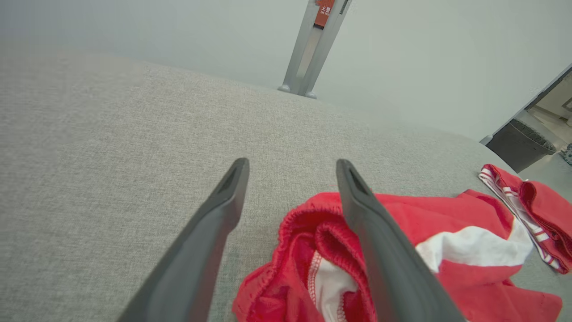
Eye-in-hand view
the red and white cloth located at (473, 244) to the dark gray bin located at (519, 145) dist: 125 centimetres
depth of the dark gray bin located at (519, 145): 97 centimetres
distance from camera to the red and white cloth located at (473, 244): 16 centimetres
